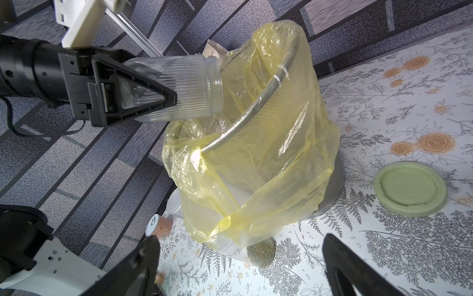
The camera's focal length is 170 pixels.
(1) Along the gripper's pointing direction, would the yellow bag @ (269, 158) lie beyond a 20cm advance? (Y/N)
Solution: N
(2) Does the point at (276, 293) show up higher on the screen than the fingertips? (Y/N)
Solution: N
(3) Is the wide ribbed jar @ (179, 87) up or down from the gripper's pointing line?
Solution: up
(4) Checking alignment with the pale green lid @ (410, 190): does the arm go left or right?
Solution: right
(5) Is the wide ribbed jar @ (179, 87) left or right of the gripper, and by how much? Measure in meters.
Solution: left 0.075m
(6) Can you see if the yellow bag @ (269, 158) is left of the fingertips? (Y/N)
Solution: N
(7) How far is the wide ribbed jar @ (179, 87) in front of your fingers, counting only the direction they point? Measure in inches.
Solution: 5.9in
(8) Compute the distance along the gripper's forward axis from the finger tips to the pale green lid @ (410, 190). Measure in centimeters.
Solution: 14.0cm
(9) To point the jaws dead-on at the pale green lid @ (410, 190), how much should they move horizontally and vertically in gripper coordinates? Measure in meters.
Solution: right 0.261m, down 0.077m
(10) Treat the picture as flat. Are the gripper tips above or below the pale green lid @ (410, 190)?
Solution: below
